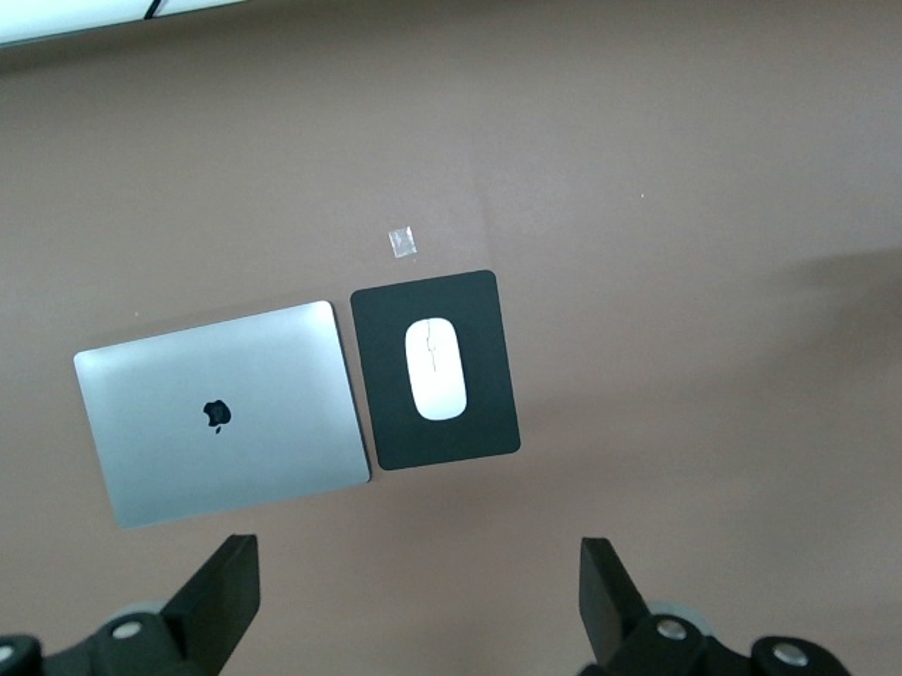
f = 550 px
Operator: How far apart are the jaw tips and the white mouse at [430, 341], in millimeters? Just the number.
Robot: 447
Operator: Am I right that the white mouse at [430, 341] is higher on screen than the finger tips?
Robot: yes
